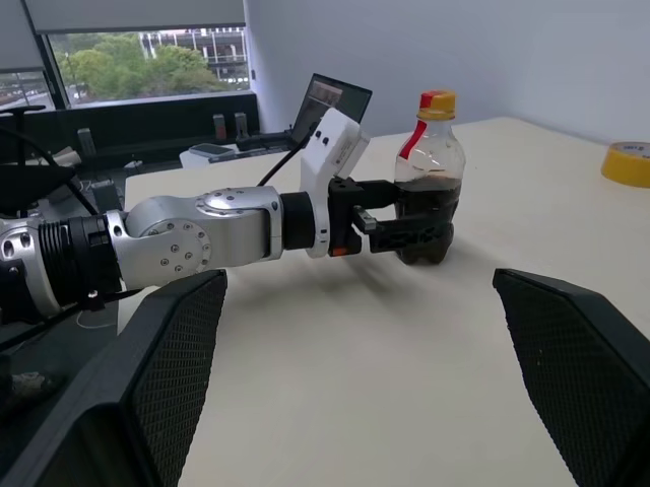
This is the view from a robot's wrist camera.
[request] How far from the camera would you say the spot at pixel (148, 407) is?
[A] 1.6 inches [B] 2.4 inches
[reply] [B] 2.4 inches
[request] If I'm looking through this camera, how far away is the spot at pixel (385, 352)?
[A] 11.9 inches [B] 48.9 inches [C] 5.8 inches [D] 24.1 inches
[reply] [A] 11.9 inches
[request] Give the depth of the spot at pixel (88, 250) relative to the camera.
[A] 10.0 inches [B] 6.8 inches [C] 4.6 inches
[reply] [A] 10.0 inches
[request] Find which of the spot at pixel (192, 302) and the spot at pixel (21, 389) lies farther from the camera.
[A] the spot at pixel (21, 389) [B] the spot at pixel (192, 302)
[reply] [A] the spot at pixel (21, 389)
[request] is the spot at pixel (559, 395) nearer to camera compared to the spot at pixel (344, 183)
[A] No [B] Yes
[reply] [B] Yes
